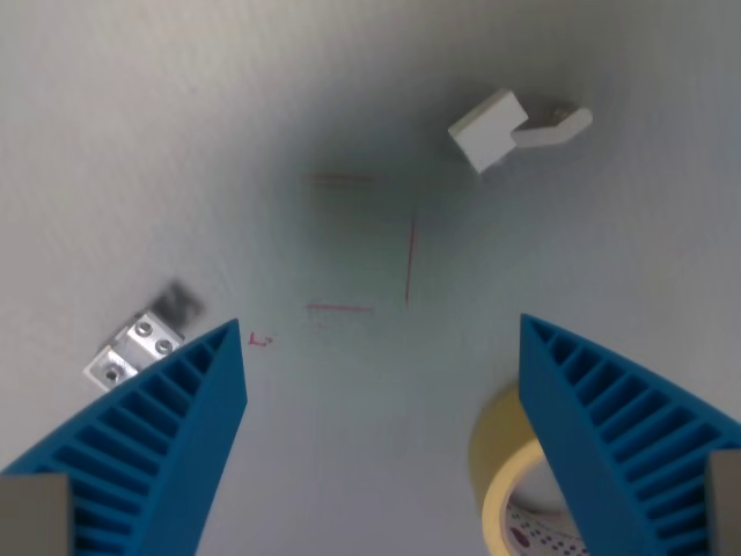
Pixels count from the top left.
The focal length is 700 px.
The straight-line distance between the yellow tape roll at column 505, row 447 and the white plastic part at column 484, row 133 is 14cm.
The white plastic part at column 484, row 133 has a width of 3cm.
